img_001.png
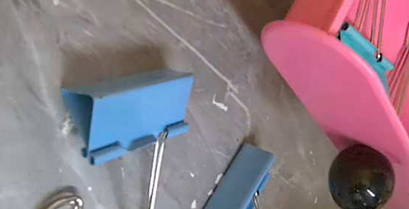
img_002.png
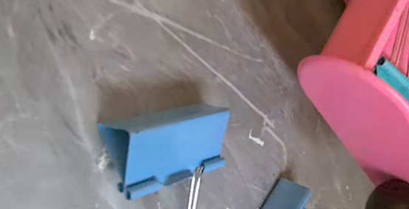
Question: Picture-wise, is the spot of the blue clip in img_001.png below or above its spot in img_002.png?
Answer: above

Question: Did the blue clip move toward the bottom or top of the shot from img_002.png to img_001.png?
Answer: top

